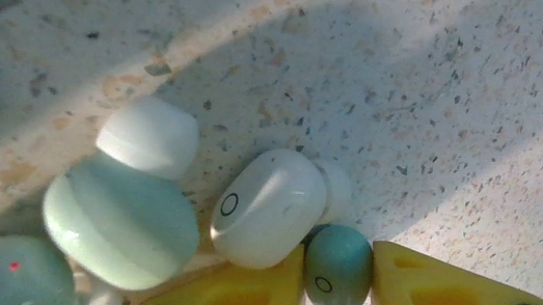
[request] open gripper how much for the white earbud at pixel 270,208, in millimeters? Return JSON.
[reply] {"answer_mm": 17}
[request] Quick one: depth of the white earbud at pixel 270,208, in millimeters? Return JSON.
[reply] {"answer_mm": 66}
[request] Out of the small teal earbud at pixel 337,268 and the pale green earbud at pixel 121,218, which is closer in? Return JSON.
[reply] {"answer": "pale green earbud"}
